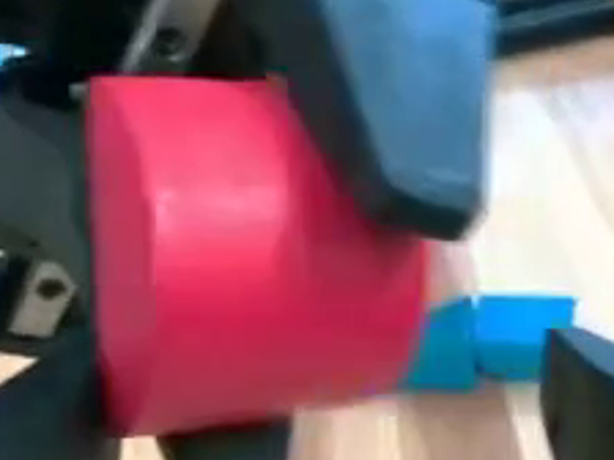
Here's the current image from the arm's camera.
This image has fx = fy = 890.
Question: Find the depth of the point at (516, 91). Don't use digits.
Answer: fifty-seven centimetres

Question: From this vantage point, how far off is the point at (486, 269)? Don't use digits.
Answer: forty-two centimetres

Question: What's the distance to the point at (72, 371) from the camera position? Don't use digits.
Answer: nine centimetres

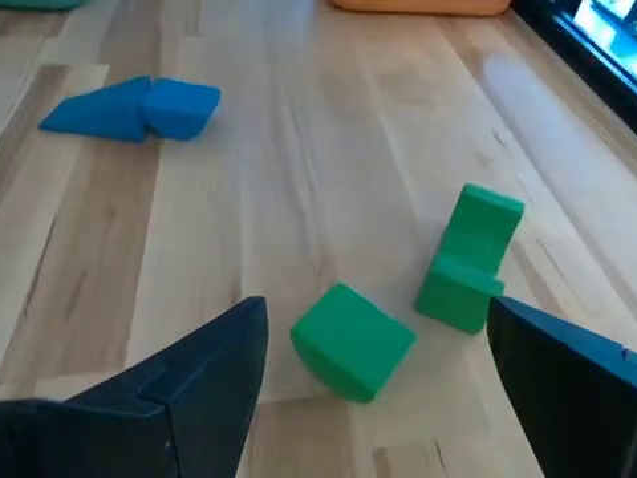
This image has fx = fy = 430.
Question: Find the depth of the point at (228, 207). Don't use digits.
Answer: twenty-two centimetres

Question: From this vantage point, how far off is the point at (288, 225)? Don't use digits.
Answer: twenty-two centimetres

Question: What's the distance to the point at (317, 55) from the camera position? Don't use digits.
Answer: thirty-four centimetres

